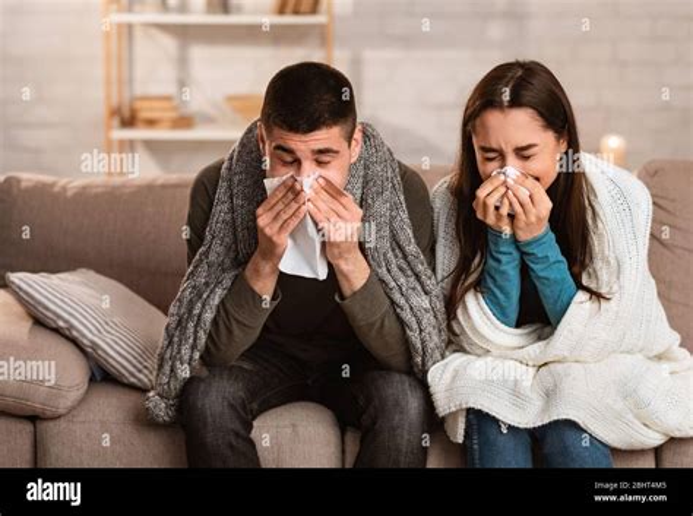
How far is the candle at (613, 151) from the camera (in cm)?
386.6
